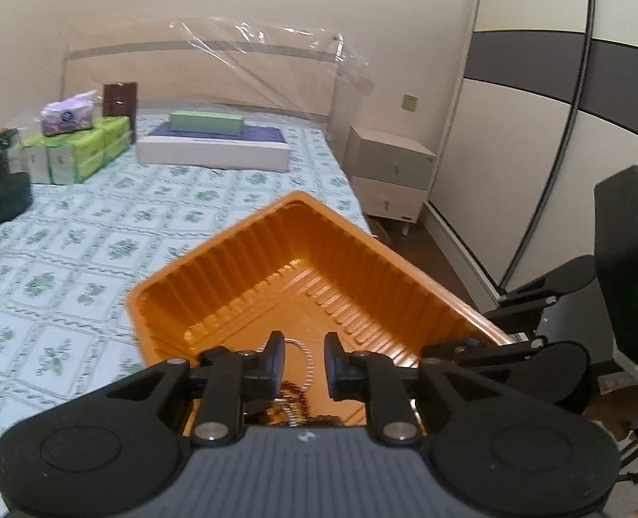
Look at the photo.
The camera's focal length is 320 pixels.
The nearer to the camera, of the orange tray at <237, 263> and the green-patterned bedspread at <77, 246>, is the orange tray.
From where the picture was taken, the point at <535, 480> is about 3.8 centimeters away.
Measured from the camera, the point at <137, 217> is 44.9 centimeters away.
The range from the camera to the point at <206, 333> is 29.4 centimeters.
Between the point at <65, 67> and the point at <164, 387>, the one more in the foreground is the point at <164, 387>.
